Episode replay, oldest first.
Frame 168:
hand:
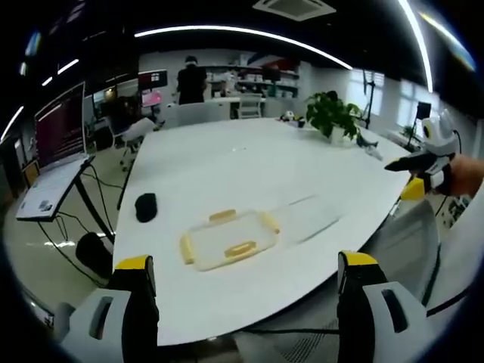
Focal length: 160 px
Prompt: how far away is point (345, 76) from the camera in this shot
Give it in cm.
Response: Approximately 394.2 cm.

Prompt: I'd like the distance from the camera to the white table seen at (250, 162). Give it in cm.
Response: Close to 59.7 cm.

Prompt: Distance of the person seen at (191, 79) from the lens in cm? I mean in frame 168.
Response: It's 199.9 cm away.

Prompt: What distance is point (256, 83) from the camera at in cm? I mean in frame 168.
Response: 443.4 cm from the camera.

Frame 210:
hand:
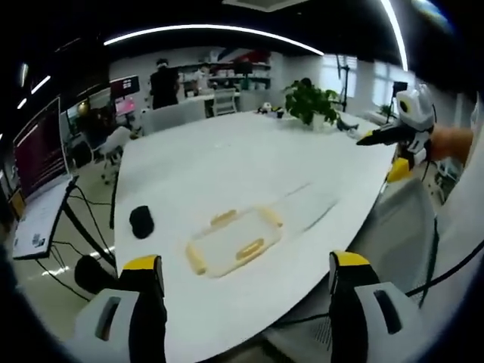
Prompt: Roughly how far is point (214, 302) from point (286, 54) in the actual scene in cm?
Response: ~722.0 cm

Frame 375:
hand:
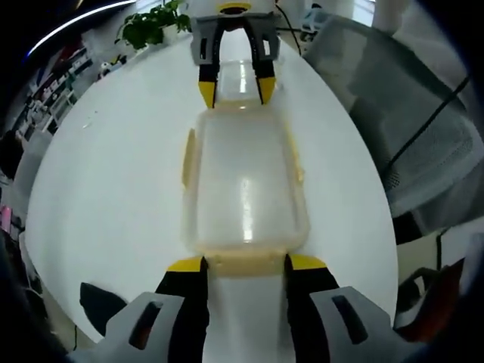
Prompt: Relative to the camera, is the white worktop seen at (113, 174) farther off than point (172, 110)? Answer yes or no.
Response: No

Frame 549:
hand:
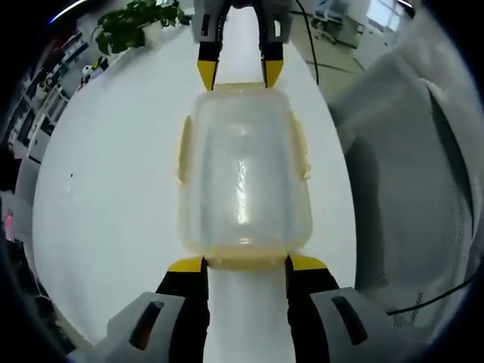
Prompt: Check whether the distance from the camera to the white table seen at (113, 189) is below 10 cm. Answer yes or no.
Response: No

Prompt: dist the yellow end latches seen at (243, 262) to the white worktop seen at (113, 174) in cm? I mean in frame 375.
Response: That's roughly 20.7 cm.

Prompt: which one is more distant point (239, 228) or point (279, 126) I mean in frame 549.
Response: Farther: point (279, 126)

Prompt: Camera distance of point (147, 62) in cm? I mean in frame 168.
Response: Close to 307.1 cm.

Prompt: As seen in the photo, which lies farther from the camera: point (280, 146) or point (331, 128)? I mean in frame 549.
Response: Point (331, 128) lies farther out.

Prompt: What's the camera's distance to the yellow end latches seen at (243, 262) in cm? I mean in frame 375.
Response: It's 11.7 cm away.

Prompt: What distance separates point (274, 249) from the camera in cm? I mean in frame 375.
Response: Roughly 12.3 cm from the viewpoint.

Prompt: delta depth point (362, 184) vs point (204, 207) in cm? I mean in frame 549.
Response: Just about 3.5 cm.

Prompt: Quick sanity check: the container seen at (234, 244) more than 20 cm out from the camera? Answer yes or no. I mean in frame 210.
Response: Yes

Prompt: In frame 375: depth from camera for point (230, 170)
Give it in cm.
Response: Point (230, 170) sits about 16.1 cm away.

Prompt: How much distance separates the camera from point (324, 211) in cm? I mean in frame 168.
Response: Close to 38.9 cm.

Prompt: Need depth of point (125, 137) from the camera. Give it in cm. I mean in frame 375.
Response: 20.1 cm, roughly.

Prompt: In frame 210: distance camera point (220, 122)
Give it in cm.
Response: Around 104.8 cm.

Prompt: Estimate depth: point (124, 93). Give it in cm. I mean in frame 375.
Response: I'd estimate 28.8 cm.

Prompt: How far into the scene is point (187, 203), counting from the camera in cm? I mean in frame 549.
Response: Point (187, 203) sits about 18.6 cm away.

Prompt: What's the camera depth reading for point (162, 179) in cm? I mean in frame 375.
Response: 16.2 cm.

